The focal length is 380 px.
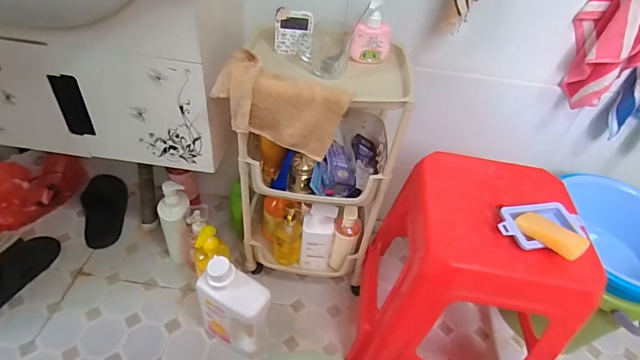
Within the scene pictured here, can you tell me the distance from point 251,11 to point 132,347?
2.651 feet

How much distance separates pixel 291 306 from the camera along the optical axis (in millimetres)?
1006

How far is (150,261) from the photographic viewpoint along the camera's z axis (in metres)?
1.035

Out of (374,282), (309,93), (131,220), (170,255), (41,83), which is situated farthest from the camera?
(131,220)

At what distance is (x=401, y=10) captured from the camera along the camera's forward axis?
80.4cm

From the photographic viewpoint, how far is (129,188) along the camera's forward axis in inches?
47.50

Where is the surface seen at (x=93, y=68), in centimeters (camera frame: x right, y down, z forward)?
(-39.5, -19.5, 66.5)

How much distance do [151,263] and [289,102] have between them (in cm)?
67.9

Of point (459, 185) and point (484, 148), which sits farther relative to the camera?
point (484, 148)

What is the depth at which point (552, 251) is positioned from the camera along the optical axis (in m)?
0.590

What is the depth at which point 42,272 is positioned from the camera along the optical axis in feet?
3.181

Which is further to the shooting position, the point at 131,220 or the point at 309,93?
the point at 131,220

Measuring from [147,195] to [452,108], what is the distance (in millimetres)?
872

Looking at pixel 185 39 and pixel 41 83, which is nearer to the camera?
pixel 185 39

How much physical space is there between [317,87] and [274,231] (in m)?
0.498

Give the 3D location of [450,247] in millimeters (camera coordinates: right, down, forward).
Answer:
(211, 108, 616)

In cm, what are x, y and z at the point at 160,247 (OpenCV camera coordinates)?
(-45.1, 19.0, 107.3)

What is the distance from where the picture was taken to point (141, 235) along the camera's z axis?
1113 millimetres

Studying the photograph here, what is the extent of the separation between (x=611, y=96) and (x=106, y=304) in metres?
1.292

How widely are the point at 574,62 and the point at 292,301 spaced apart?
2.865ft

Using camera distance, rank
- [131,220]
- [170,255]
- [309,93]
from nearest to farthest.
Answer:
[309,93] → [170,255] → [131,220]

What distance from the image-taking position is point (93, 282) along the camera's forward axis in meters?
0.984

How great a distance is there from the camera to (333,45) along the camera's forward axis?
702mm
